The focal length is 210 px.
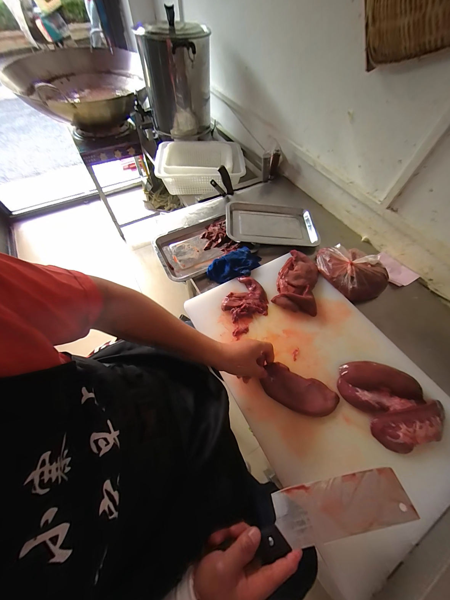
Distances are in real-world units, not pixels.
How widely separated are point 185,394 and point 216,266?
34.6cm

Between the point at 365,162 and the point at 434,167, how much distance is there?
0.18 m

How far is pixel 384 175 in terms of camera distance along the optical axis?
604 mm

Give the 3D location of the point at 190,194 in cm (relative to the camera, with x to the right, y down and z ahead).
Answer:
(-15.5, -48.0, 97.1)

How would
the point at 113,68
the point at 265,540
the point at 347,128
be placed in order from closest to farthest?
the point at 265,540 < the point at 347,128 < the point at 113,68

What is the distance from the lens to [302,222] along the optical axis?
30.33 inches

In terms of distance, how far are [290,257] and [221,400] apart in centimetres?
44.4

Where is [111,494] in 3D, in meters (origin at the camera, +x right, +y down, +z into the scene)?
(-0.119, 0.203, 0.222)

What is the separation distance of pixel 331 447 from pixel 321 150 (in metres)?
0.88

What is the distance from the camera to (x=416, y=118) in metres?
0.50

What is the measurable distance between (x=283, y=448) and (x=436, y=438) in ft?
0.95

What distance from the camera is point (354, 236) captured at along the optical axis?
0.74 metres

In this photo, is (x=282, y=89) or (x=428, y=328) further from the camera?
(x=282, y=89)

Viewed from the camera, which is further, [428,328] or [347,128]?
[347,128]

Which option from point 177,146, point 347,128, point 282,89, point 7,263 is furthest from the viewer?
point 177,146

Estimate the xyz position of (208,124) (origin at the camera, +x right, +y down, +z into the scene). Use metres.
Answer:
(-0.079, -0.831, 1.010)

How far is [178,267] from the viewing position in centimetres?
65.2

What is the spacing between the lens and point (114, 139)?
1.32 m

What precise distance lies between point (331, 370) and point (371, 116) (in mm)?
689

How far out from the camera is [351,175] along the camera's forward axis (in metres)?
0.69

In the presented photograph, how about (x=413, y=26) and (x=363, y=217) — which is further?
(x=363, y=217)

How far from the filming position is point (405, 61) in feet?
1.53

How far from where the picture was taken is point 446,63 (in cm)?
42.6
